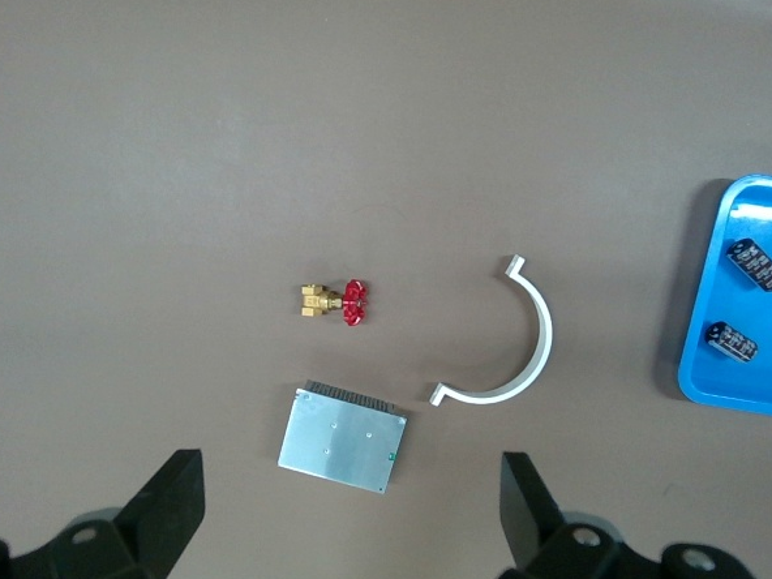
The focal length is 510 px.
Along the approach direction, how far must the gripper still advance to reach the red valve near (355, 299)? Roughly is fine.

The remaining forward travel before the fingers are even with the red valve near (355, 299) is 40 cm.

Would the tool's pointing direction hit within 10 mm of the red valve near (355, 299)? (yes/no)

no

